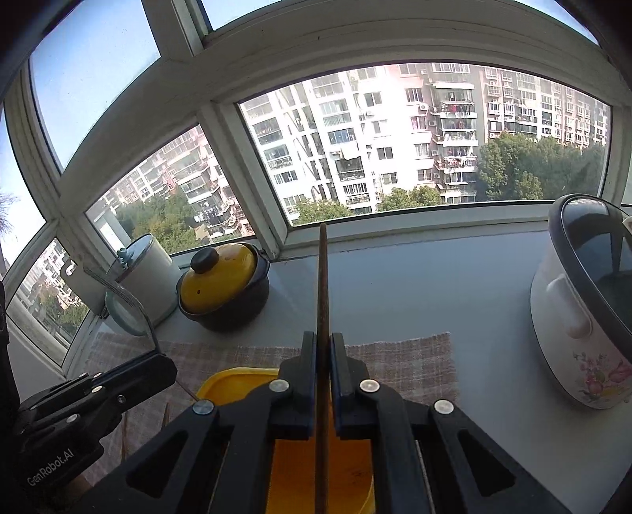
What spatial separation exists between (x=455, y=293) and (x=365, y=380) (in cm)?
29.6

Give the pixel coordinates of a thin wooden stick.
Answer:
(322,284)

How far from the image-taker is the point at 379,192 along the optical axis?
0.425 metres

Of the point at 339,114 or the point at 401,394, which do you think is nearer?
the point at 401,394

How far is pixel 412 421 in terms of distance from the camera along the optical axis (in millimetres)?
63

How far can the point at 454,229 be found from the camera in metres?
0.403

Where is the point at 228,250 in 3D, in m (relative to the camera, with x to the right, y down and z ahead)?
(-0.150, -0.041, 0.384)

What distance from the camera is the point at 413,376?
253 millimetres

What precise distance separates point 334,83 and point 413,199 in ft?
0.838

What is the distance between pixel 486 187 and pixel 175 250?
2.564 feet

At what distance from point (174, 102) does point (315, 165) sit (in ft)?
0.905

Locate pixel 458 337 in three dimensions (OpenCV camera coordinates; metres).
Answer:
(0.180, 0.080, 0.270)

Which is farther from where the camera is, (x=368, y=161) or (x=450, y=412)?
(x=368, y=161)

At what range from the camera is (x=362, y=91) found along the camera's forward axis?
292mm

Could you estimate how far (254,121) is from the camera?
0.342 meters

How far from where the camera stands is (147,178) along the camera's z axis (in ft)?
1.430

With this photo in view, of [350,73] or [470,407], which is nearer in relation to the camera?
[470,407]

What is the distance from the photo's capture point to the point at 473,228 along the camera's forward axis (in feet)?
1.281
